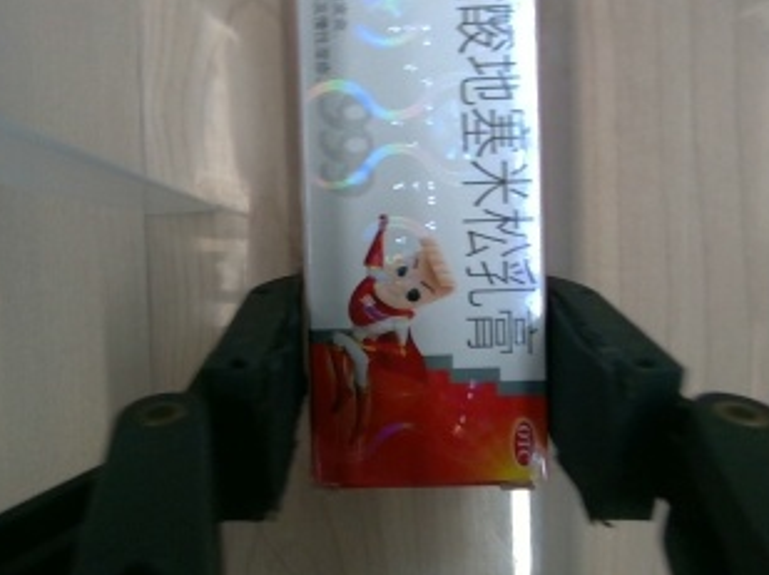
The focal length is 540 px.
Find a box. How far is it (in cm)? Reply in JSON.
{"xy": [419, 53], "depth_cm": 7.7}
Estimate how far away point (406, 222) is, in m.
0.078
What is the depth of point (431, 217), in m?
0.078
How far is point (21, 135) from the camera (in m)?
0.119
